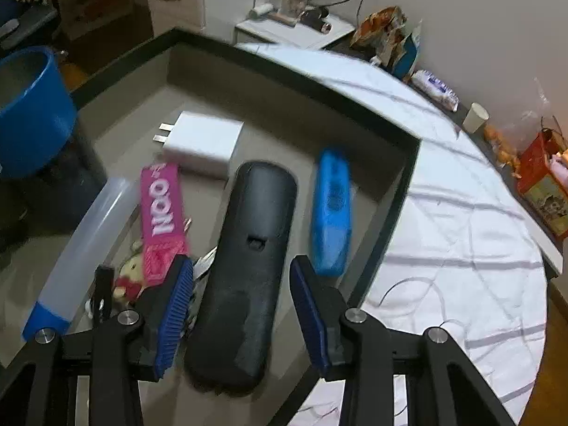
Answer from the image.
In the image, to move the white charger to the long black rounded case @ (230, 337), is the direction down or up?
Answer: down
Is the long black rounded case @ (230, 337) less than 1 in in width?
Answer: no
